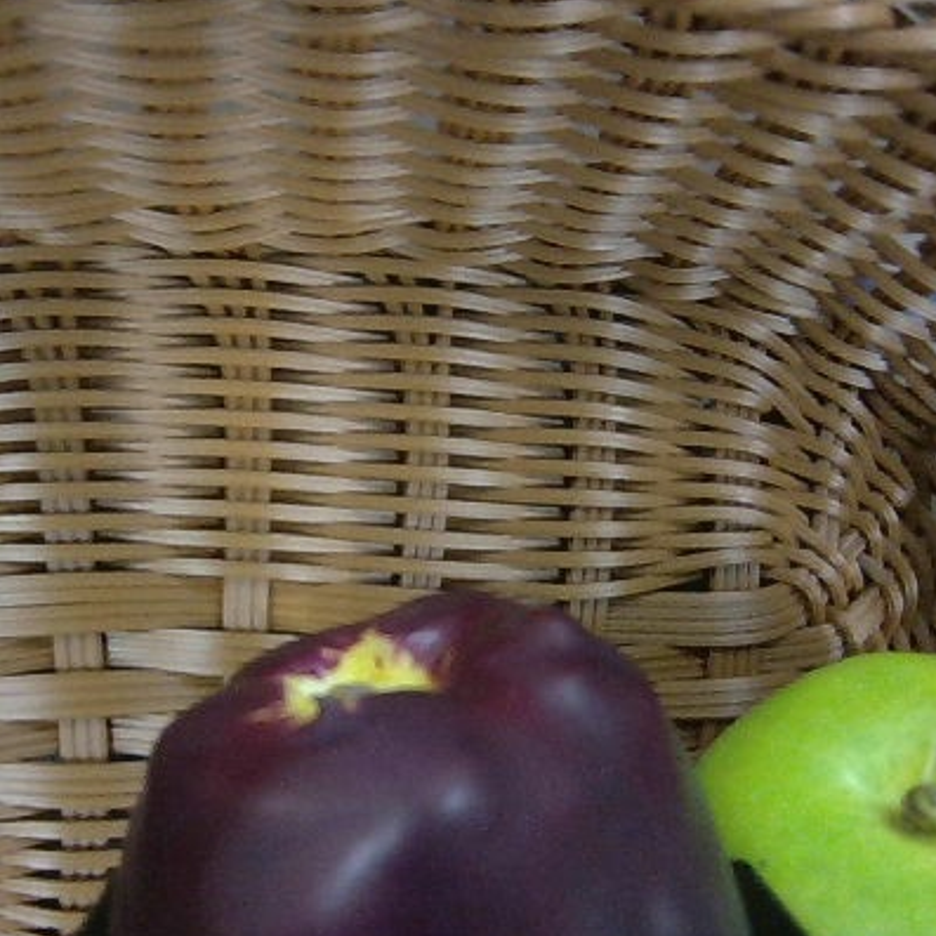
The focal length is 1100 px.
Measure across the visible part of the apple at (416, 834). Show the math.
Real span: about 6.9 cm
Endpoints: (128, 834), (713, 834)
Span in pixels = 713 - 128 = 585 px
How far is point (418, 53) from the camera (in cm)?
17.0
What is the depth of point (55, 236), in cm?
19.8
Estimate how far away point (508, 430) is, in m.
0.22
